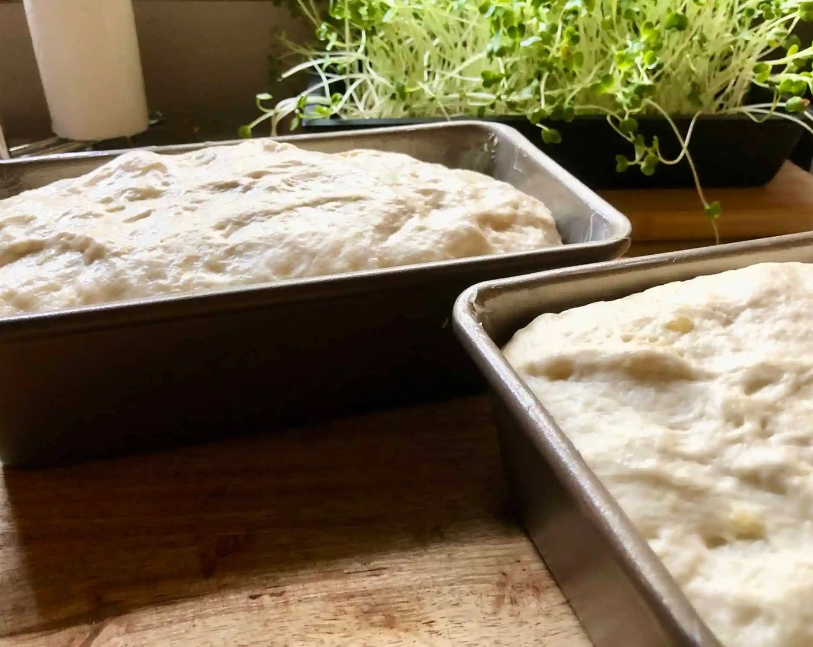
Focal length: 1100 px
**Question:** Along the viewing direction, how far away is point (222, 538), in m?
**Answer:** 0.418

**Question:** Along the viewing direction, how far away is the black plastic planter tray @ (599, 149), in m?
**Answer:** 0.564

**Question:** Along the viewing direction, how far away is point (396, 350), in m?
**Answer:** 0.445

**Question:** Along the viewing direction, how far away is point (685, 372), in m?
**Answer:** 0.395

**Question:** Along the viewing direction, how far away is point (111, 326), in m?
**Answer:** 0.404

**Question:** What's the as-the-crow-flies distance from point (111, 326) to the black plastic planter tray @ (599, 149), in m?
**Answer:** 0.277

